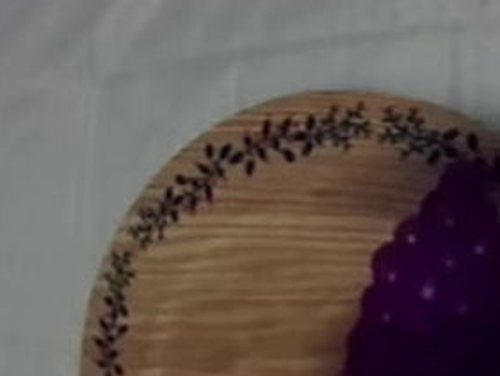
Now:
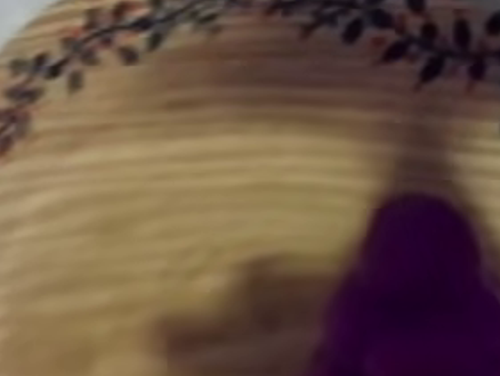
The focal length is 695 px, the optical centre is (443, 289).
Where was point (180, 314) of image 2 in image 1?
[303, 330]
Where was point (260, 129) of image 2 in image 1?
[370, 214]
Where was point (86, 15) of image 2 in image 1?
[262, 124]
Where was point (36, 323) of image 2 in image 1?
[197, 328]
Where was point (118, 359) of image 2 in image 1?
[254, 357]
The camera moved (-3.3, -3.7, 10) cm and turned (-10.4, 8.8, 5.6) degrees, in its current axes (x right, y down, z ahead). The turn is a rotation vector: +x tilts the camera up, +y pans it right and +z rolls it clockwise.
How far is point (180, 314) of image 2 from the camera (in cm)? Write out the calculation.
Match in image 1: (303, 330)
Lens distortion: too large to triangulate
Estimated depth ≈ 20.4 cm
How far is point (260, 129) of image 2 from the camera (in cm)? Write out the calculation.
Match in image 1: (370, 214)
Lens distortion: too large to triangulate
Estimated depth ≈ 19.1 cm
